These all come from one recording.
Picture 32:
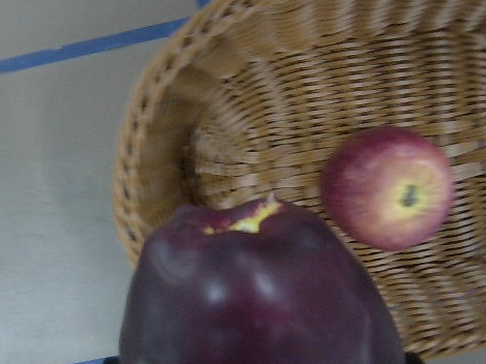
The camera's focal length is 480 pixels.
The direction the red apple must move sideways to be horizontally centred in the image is left.
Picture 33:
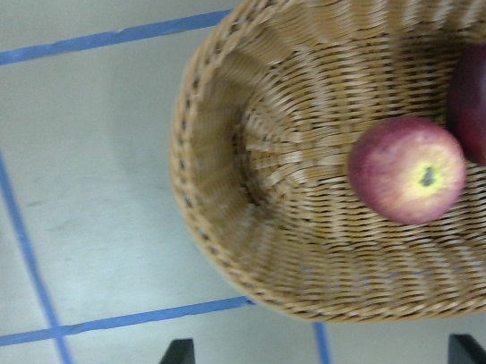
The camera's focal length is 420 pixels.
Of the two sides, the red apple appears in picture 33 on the right.
